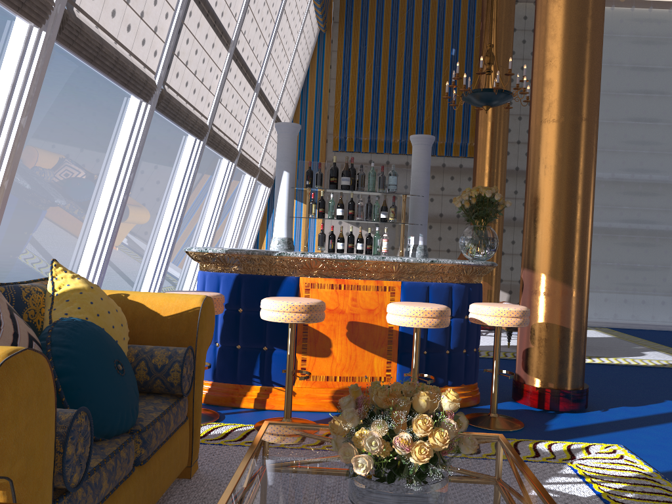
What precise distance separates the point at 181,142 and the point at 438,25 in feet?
60.3

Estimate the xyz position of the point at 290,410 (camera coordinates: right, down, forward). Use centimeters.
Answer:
(-35, 92, 350)

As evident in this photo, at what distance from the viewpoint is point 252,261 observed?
3.87m

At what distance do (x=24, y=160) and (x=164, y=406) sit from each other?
22447 millimetres

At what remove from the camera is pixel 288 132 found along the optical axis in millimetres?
5137

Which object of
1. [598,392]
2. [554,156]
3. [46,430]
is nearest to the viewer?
[46,430]

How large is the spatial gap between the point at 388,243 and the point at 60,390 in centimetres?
385

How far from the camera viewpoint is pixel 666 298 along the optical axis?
1030cm

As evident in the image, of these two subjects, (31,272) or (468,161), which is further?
(31,272)

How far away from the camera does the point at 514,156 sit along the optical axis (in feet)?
34.4

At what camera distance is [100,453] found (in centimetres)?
179

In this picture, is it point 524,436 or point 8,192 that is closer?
point 8,192

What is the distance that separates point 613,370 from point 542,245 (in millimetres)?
2523

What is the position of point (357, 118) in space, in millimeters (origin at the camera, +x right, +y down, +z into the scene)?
(156, -2493, 10384)

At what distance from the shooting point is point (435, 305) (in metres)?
3.53

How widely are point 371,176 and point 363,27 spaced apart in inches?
245

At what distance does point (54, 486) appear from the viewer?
58.7 inches

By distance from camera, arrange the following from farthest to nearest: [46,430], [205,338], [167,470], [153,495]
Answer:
[205,338] > [167,470] > [153,495] > [46,430]

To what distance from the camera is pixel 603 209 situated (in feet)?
33.8

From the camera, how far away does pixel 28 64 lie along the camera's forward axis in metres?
3.02

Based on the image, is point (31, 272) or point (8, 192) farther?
point (31, 272)

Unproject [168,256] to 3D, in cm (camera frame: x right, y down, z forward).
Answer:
(-187, -1, 607)

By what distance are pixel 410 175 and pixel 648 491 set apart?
3330mm
